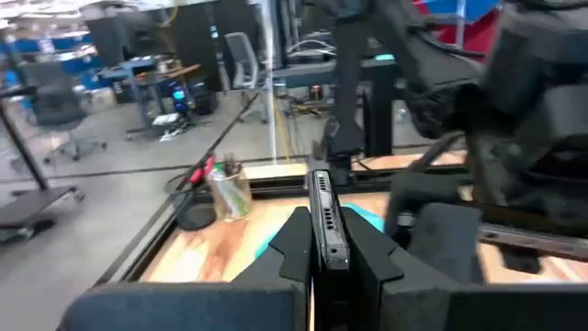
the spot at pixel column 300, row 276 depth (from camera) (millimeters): 60
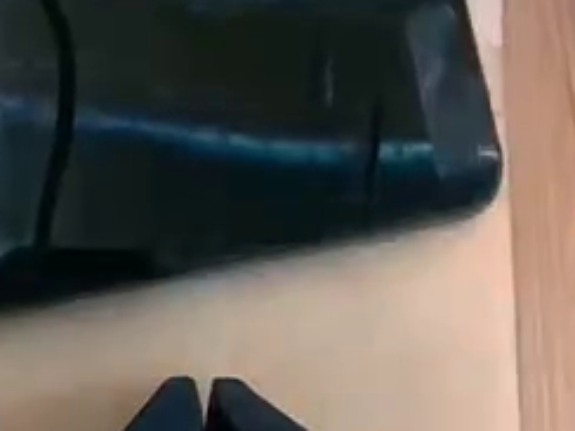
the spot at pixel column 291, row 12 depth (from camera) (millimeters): 124
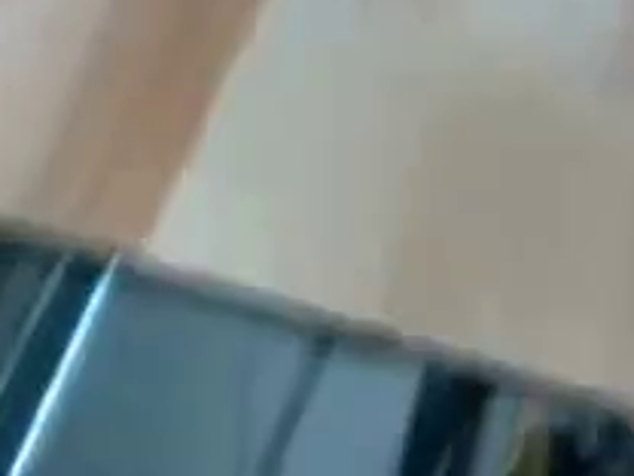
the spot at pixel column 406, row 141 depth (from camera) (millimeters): 212
